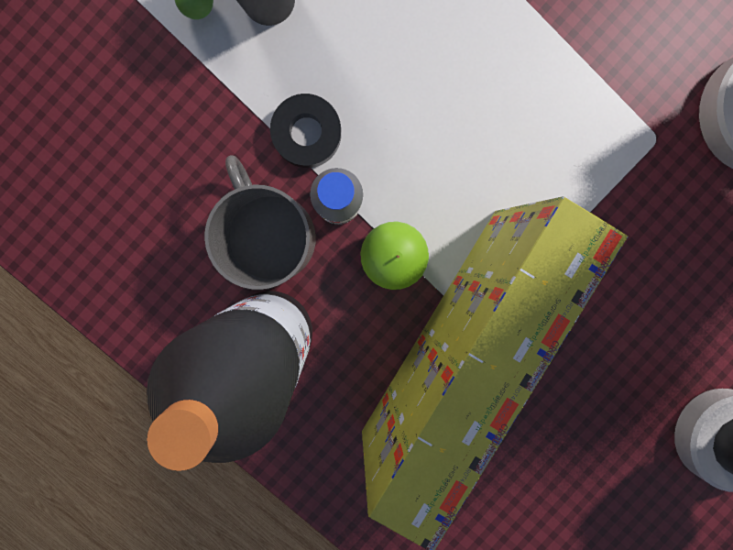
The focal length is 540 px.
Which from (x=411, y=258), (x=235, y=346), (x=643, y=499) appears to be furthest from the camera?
(x=643, y=499)

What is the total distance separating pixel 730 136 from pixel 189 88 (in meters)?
0.55

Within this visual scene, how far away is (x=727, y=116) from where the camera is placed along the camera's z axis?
0.54 metres

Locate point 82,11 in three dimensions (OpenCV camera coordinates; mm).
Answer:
(-286, -265, 544)

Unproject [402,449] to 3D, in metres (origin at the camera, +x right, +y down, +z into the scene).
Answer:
(0.027, 0.132, 0.410)

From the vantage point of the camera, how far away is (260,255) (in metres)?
0.56

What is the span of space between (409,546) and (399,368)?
0.20 metres

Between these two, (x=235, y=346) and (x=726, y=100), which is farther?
(x=726, y=100)

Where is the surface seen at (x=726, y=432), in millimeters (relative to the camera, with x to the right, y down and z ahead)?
(364, 159, 548)

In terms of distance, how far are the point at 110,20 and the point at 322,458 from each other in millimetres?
501

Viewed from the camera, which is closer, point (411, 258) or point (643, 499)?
point (411, 258)

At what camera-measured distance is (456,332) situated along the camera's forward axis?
45.0cm

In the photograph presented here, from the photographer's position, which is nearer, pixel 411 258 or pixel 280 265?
pixel 411 258

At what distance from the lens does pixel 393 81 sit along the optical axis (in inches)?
21.94

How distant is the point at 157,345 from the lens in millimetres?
567

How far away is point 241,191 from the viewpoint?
474mm

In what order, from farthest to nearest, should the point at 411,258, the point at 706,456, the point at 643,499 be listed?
the point at 643,499 → the point at 706,456 → the point at 411,258

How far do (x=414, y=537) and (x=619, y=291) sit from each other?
346 millimetres

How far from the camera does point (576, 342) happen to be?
0.58 m

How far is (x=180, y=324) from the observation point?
0.57 m

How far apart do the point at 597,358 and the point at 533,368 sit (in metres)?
0.23

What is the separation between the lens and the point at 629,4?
1.846 ft

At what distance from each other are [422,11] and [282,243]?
10.93 inches
